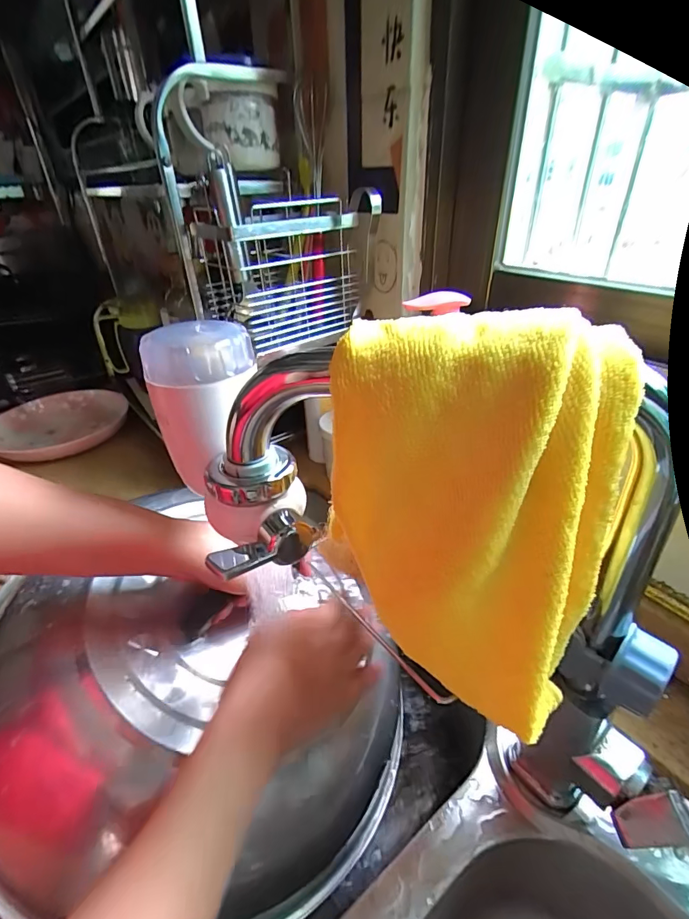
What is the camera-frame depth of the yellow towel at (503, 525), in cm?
18.3
